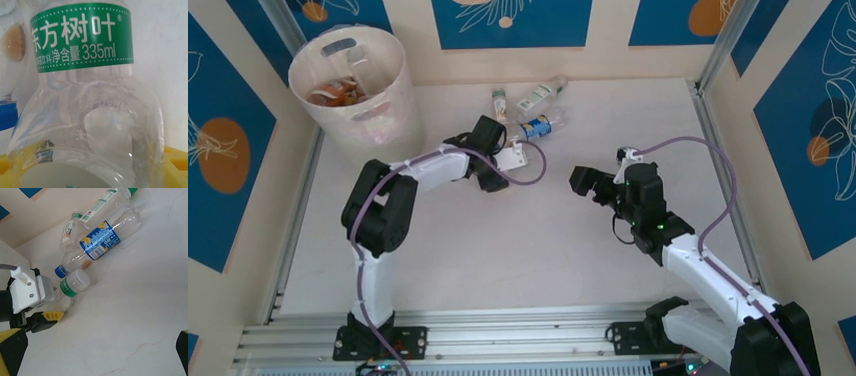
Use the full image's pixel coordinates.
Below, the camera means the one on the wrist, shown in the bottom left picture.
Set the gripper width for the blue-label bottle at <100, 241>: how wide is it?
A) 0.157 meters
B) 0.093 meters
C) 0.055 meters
C
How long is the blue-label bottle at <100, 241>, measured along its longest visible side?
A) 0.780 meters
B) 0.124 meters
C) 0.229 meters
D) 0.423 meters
C
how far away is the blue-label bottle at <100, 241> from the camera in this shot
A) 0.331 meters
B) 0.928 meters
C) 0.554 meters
A
